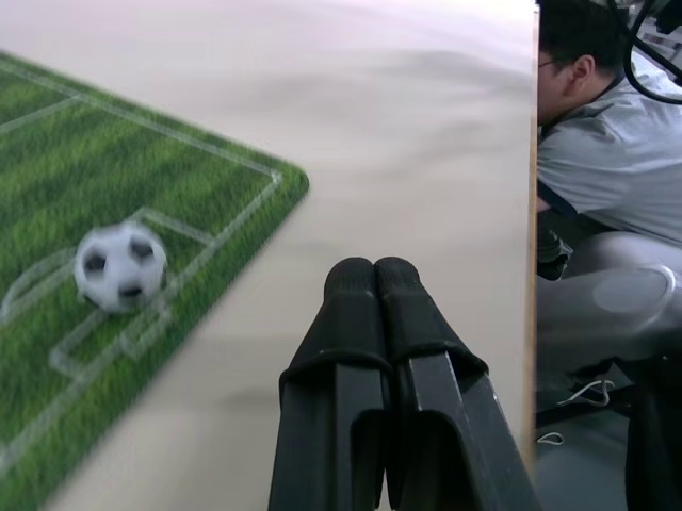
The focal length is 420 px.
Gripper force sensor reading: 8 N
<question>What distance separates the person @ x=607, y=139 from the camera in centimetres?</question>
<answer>about 80.0 cm</answer>
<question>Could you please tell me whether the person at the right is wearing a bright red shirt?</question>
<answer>No, the person's shirt is a light grey colour.</answer>
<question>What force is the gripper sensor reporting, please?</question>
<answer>8 N</answer>
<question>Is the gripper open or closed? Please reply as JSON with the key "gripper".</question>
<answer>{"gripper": "closed"}</answer>
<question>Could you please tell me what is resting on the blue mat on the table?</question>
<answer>The mat is actually green, and a black and white soccer ball is on it.</answer>
